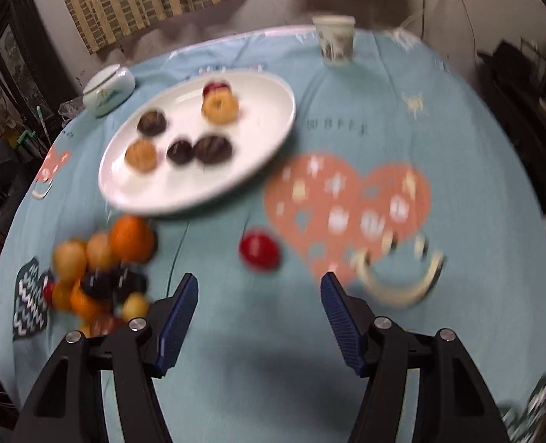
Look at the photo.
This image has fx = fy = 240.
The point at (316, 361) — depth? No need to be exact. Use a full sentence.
The point at (316, 361) has a depth from the camera of 0.14 m.
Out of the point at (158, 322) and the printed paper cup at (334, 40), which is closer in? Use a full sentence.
In the depth comparison of the point at (158, 322) and the printed paper cup at (334, 40), the closer one is the point at (158, 322).
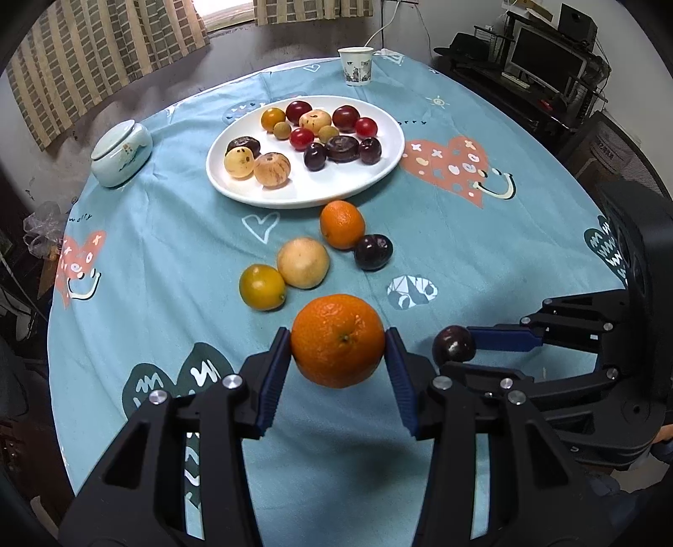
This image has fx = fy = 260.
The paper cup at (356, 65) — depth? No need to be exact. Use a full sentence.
The paper cup at (356, 65) has a depth from the camera of 0.40 m.
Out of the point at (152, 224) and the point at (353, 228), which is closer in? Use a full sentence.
In the depth comparison of the point at (152, 224) and the point at (353, 228), the closer one is the point at (353, 228).
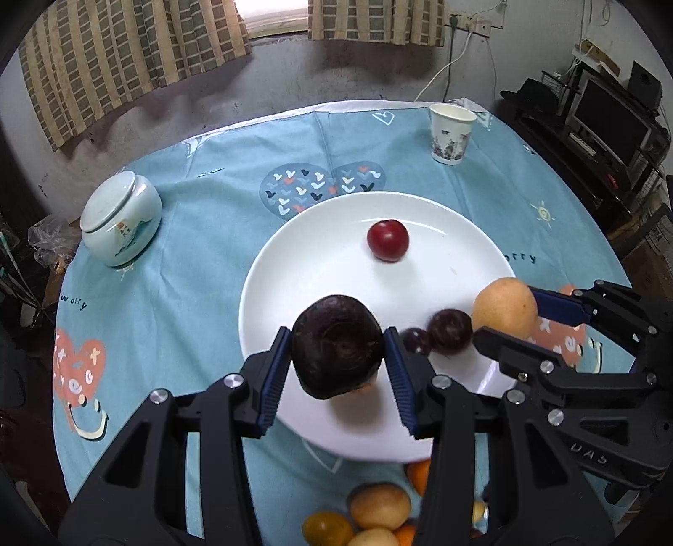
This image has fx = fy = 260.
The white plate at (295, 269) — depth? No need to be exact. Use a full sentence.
The white plate at (295, 269) has a depth from the camera of 0.24 m.
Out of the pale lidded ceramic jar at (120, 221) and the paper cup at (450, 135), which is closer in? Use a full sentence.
In the depth comparison of the pale lidded ceramic jar at (120, 221) and the paper cup at (450, 135), the closer one is the pale lidded ceramic jar.
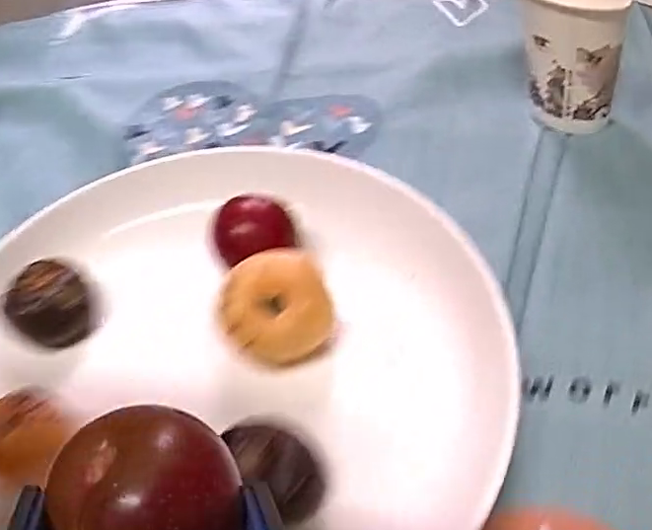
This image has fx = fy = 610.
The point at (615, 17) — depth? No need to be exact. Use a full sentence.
The point at (615, 17) has a depth from the camera of 0.29 m.
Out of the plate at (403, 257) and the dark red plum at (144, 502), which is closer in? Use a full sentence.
In the depth comparison of the plate at (403, 257) and the dark red plum at (144, 502), the closer one is the dark red plum.
